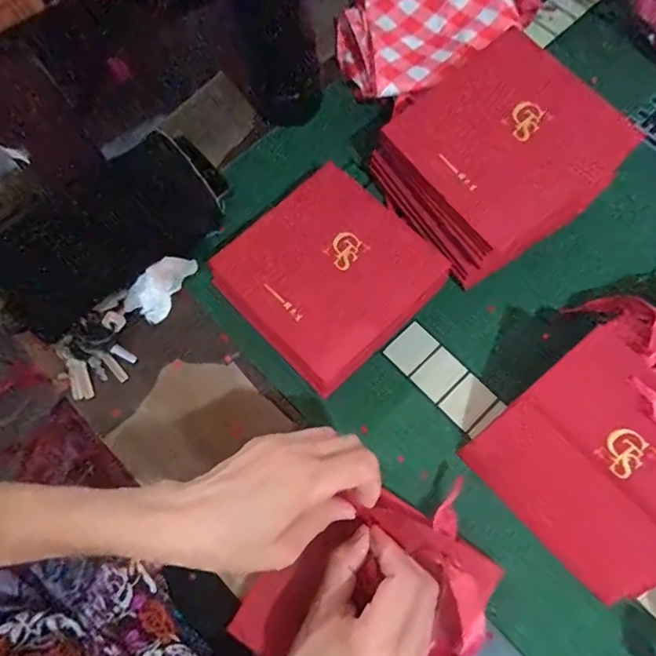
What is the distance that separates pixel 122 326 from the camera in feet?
1.39

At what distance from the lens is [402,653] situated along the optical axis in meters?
0.28

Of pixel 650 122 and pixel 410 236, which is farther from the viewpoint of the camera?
pixel 650 122

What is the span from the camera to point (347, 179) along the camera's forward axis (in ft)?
1.36

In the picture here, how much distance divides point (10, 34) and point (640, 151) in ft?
1.73

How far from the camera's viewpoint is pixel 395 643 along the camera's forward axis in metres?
0.28

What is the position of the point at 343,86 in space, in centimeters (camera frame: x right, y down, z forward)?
(1.5, -23.5, 48.2)

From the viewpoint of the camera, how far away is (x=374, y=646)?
27.7cm

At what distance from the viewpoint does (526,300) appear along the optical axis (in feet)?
1.38

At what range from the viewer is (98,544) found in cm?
27.8

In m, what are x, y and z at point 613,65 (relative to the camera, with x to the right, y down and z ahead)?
(0.282, -0.259, 0.489)

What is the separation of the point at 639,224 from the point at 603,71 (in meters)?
0.17

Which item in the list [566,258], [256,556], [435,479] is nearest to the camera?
[256,556]

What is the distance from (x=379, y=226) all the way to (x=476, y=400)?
6.33 inches

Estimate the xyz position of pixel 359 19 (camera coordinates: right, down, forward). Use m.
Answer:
(0.030, -0.296, 0.475)

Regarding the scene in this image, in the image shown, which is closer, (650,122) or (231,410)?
(231,410)

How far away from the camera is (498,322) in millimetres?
417

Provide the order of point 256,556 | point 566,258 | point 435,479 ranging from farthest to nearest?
point 566,258 → point 435,479 → point 256,556

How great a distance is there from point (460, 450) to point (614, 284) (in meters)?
0.20

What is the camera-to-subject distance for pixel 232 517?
279 mm

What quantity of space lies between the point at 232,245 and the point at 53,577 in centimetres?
30.3

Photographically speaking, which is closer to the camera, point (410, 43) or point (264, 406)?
point (264, 406)

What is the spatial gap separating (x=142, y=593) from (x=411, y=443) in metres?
0.25
